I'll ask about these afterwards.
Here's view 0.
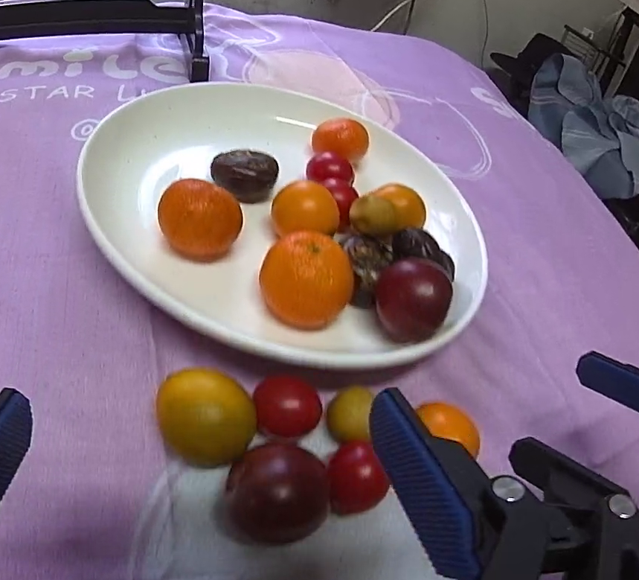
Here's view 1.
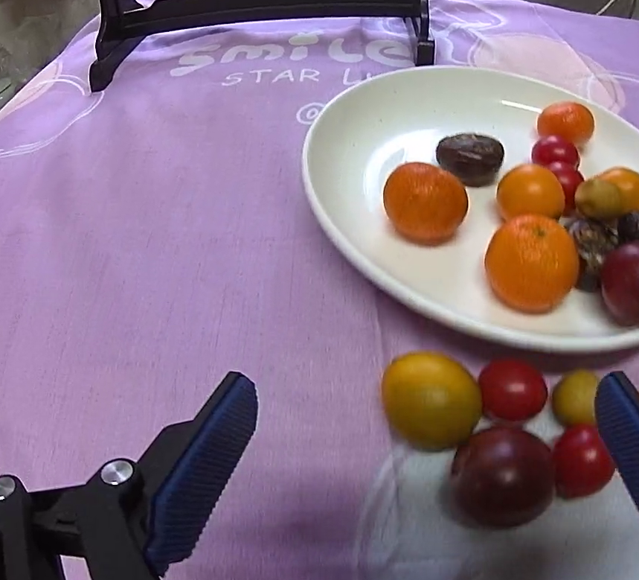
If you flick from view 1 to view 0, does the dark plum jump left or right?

left

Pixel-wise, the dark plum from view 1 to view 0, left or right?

left

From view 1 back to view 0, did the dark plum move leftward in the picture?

yes

